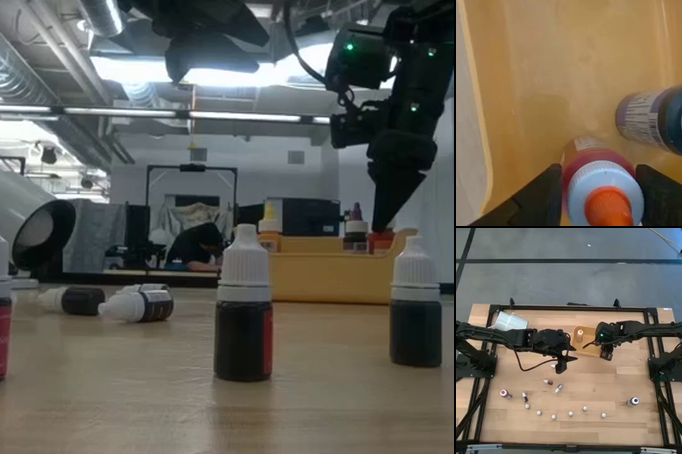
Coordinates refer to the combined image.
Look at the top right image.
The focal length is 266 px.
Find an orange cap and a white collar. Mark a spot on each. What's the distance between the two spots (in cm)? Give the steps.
Orange cap: at (601, 195), depth ≈ 8.4 cm
White collar: at (579, 183), depth ≈ 8.9 cm
Offset in the image plane ≈ 0.7 cm
Depth offset = 8.9 - 8.4 = 0.5 cm
Total distance = √(offset in the image plane² + depth offset²) = √(0.7² + 0.5²) = 0.9 cm
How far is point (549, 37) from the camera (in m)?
0.179
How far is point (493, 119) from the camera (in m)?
0.146
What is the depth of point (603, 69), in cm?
18.4
